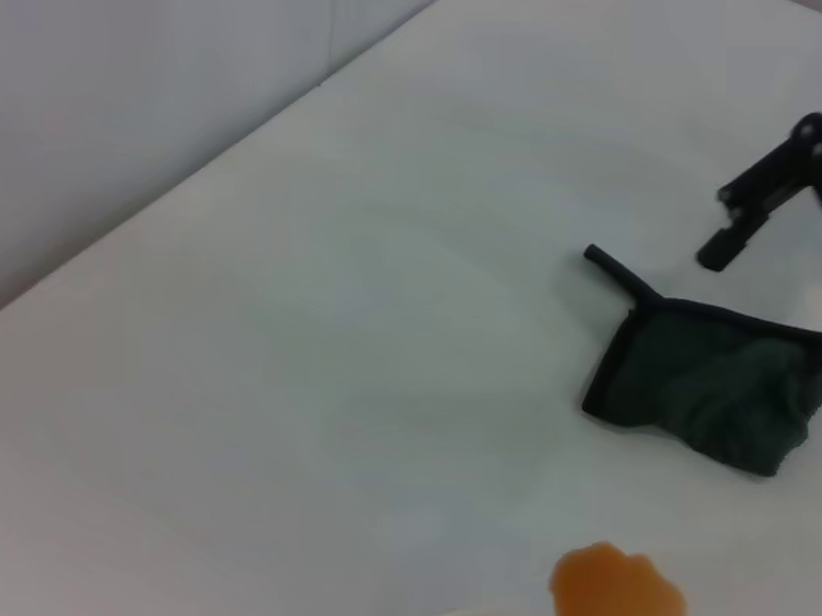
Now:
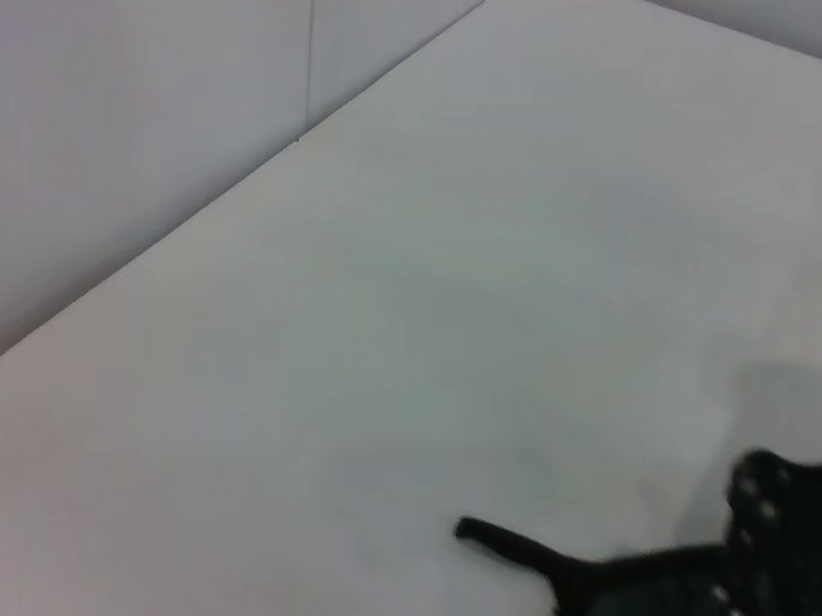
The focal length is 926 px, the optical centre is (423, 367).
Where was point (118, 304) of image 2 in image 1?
[144, 239]
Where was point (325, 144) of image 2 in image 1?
[345, 89]
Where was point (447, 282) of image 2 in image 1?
[460, 229]
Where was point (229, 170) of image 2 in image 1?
[251, 112]
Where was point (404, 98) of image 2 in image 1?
[424, 45]
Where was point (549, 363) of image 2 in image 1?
[555, 310]
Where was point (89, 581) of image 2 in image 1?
[118, 496]
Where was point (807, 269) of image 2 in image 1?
[811, 226]
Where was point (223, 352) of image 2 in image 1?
[244, 289]
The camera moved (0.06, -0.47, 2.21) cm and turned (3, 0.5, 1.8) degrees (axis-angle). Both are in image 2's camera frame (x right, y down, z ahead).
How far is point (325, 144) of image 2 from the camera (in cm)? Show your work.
In image 1: (345, 89)
Lens distortion: small
With the camera's turn undone = (345, 89) rotated by (-3, -0.5, -1.8) degrees = (330, 144)
Shift in x = 330 - 325 = 5 px, too small to triangulate
Depth ≈ 59.4 cm
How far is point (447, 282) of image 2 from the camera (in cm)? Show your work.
In image 1: (460, 229)
Lens distortion: small
With the camera's turn undone = (460, 229) rotated by (-3, -0.5, -1.8) degrees = (448, 277)
Shift in y = 277 - 282 = -5 px, too small to triangulate
Depth ≈ 51.3 cm
